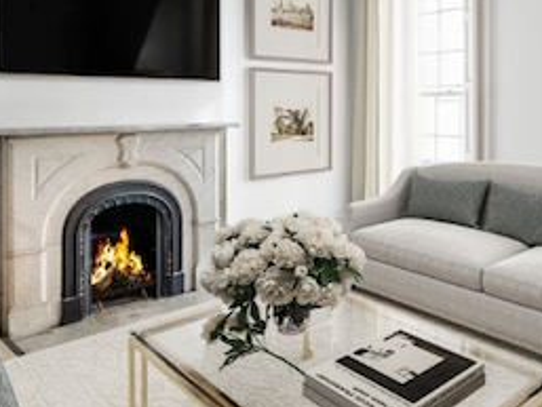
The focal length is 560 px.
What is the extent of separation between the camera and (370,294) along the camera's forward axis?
366 cm

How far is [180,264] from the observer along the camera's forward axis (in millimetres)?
3954

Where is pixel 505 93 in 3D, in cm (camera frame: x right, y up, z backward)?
(178, 85, -414)

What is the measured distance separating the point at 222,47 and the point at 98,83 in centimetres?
104

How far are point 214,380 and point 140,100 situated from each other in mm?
2256

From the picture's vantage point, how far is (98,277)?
3.68 meters

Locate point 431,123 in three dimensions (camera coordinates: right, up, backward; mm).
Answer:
(1411, 727, -4838)

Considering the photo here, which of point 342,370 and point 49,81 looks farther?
point 49,81

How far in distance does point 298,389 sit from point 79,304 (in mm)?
2026

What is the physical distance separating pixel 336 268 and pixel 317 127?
2.95 m

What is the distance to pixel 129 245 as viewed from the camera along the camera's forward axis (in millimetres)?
3852

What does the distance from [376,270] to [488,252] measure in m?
0.70

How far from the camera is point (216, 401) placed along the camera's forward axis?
1.80 meters

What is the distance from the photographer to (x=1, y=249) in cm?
322

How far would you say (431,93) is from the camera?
4.77 meters

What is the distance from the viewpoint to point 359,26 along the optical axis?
16.0 feet

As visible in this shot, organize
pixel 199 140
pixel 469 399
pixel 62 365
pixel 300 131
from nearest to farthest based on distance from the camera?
pixel 469 399 → pixel 62 365 → pixel 199 140 → pixel 300 131

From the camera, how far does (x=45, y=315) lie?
3.34m

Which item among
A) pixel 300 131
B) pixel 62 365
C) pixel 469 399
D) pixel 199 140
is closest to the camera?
pixel 469 399

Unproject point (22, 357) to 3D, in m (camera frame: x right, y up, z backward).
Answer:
(-1.25, -0.74, -3.02)

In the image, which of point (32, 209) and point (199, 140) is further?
point (199, 140)

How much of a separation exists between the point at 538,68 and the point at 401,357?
2.92m

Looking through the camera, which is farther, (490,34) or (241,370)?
(490,34)
